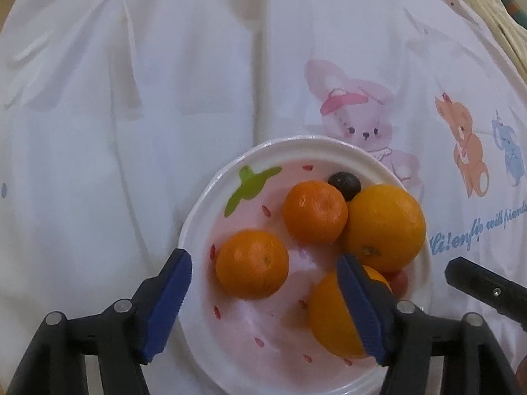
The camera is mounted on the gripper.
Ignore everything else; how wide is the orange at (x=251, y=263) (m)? About 0.041 metres
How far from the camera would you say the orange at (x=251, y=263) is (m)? About 0.134 metres
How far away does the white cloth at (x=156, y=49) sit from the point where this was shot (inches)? About 6.7 inches
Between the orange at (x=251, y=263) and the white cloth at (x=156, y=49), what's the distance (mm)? About 174 millimetres
